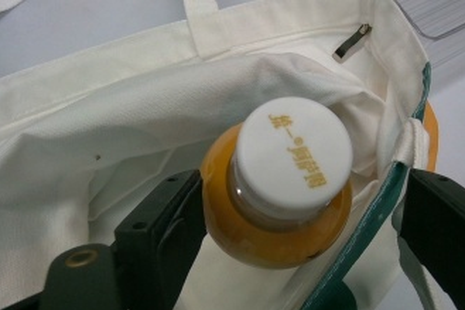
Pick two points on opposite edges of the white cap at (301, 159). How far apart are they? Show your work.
True span ≈ 2.9 cm
Endpoints: (233, 159), (351, 159)
Apparent span = 351 - 233 = 118 px
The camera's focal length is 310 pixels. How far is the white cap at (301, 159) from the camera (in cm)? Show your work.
Depth = focal length · true span / apparent span = 310 · 2.9 / 118 = 7.6 cm
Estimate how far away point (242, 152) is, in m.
0.075
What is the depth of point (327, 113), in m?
0.080
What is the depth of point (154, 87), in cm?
15.4
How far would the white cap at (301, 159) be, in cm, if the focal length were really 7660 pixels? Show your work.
Depth = focal length · true span / apparent span = 7660 · 2.9 / 118 = 188.3 cm
